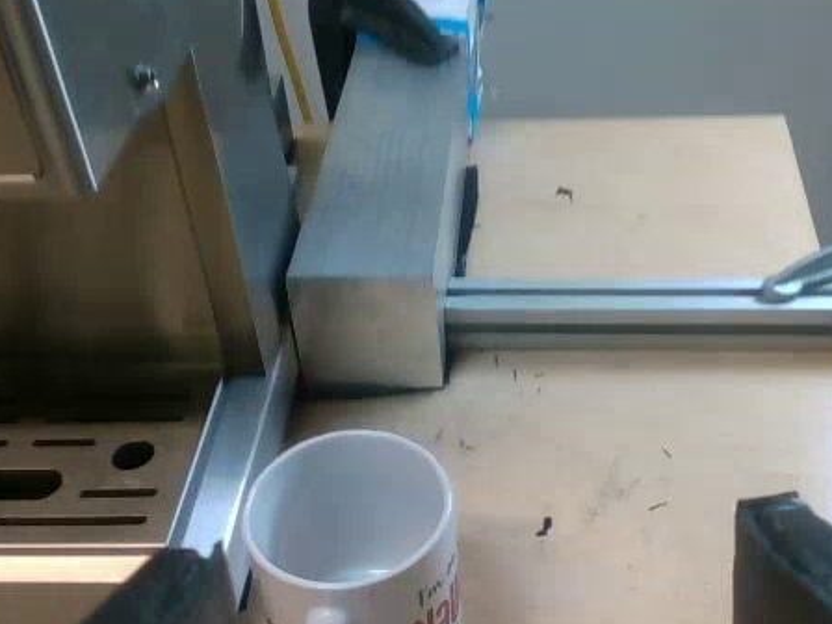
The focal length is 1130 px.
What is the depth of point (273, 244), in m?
0.577
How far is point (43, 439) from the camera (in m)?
0.530
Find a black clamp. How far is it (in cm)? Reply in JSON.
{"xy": [372, 2], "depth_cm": 75.7}
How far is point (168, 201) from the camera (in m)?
0.501
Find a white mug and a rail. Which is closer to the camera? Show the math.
White mug: pixel (353, 559), depth ≈ 51.2 cm
Rail: pixel (660, 314), depth ≈ 62.2 cm
Depths: 51.2 < 62.2
Closer to the camera: white mug
